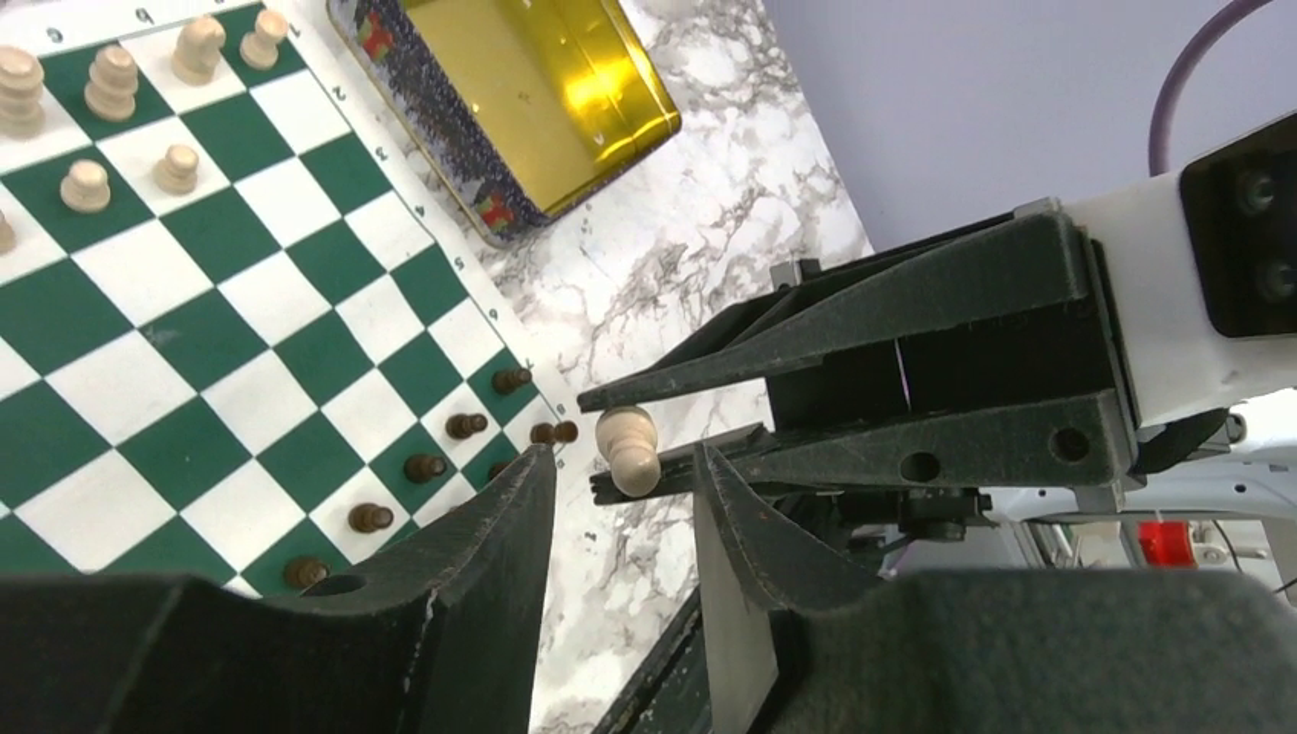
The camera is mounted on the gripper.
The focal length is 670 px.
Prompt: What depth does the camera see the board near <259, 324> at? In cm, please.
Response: 31.8

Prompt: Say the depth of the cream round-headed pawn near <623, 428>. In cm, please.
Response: 16.6

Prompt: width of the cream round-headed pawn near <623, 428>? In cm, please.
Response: 1.3

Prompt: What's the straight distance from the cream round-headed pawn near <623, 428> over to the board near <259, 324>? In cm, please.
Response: 24.1

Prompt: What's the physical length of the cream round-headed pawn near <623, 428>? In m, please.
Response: 0.022

